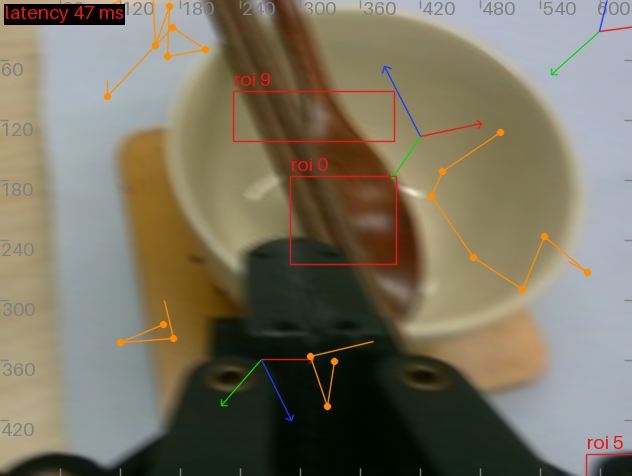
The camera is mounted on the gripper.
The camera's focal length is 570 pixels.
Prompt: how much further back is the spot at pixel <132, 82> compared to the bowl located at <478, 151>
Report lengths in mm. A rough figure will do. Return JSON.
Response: {"estimate_mm": 50}

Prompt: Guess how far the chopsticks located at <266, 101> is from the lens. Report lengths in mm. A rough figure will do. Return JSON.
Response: {"estimate_mm": 170}

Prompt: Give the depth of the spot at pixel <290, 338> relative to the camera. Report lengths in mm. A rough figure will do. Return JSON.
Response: {"estimate_mm": 78}

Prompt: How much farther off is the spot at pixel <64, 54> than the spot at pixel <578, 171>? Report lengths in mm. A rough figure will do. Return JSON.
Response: {"estimate_mm": 88}

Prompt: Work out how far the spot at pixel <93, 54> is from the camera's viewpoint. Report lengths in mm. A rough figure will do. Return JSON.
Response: {"estimate_mm": 268}

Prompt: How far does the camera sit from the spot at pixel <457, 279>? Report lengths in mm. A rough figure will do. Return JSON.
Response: {"estimate_mm": 204}

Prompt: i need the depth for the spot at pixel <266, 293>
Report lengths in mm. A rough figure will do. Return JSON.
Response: {"estimate_mm": 89}

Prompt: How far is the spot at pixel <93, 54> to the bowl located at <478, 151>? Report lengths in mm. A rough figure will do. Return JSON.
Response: {"estimate_mm": 186}

